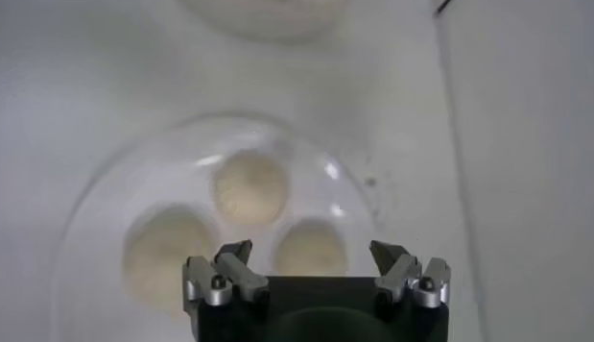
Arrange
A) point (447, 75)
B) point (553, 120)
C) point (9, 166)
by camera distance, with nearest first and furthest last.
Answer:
point (9, 166), point (553, 120), point (447, 75)

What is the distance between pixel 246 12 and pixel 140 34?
0.402 feet

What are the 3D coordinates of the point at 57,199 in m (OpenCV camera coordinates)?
(-0.230, 0.027, 0.298)

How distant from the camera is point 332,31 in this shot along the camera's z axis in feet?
1.311

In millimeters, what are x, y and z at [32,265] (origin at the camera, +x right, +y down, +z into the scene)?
(-243, 87, 285)

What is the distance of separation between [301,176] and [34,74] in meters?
0.291

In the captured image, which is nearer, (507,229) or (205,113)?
(205,113)

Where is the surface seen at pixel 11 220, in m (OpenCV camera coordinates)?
(-0.263, 0.046, 0.288)

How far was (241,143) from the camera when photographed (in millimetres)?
339

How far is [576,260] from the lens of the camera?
319 millimetres

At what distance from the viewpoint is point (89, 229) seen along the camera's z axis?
11.68 inches

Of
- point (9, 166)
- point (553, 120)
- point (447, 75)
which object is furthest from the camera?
point (447, 75)

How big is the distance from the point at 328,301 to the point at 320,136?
244 millimetres

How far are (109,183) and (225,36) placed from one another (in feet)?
0.672

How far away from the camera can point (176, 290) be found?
305 mm

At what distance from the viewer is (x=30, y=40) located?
31.8 centimetres

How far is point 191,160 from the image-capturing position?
0.326 m

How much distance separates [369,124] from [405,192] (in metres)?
0.094

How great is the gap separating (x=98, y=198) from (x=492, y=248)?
1.510 feet

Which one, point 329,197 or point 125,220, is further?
point 329,197

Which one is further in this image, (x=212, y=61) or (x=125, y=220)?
(x=212, y=61)

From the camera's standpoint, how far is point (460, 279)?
383mm

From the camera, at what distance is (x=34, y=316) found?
0.279 metres
